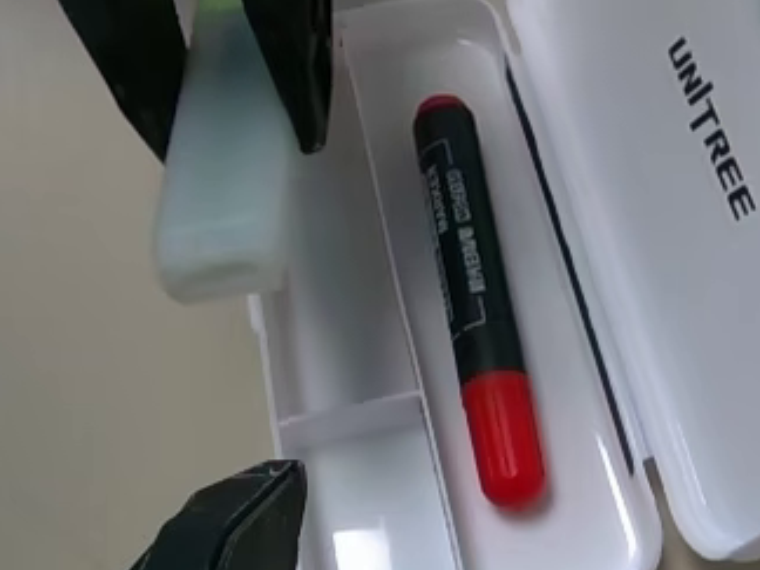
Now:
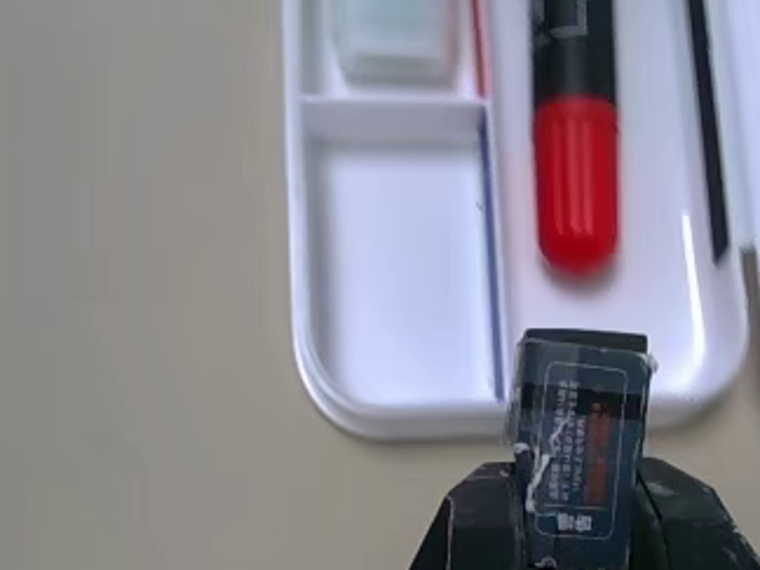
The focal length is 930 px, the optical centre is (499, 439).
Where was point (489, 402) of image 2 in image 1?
out of view
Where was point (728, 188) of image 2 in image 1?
[628, 414]
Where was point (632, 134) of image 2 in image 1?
[545, 389]
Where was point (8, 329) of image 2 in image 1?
out of view
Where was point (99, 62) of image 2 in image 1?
[132, 426]
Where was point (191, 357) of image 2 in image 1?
out of view
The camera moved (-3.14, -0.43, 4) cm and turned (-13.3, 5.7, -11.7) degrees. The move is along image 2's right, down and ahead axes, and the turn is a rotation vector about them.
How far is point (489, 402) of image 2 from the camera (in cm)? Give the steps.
Match in image 1: out of view, so can't triangulate
Depth by eye ≈ 18.1 cm
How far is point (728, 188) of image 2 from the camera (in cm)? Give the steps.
Match in image 1: (628, 414)
Lens distortion: small
Without the rotation = (628, 414) rotated by (13.3, -5.7, 11.7) degrees = (562, 213)
Disparity in x = 562 - 728 = -166 px
Pixels from centre = 562 - 499 = 63 px
Depth = (focal length × move right - pixels from centre × move ahead) / disparity = (930 × (-3.14) - 63 × 4) / (-166) = (-2920.2 - 252) / (-166) = -3172.2 / (-166) = 19.1 cm
